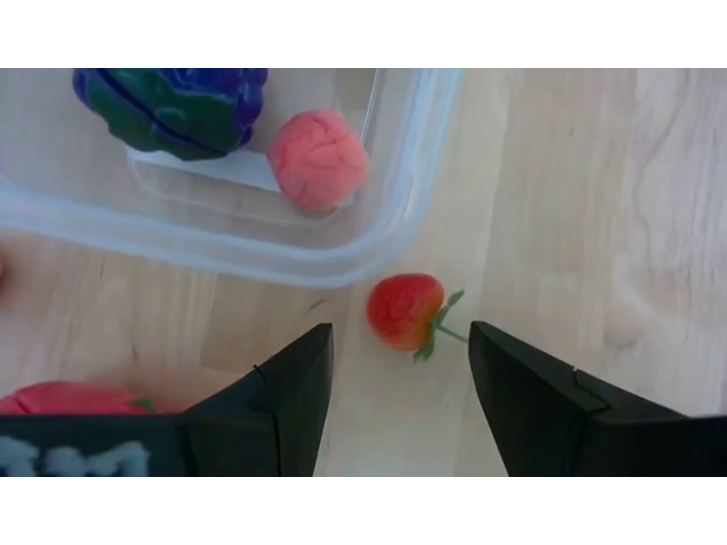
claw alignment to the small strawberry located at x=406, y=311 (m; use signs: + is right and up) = 0.003, 0.004
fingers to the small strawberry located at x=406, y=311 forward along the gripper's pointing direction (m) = 0.009
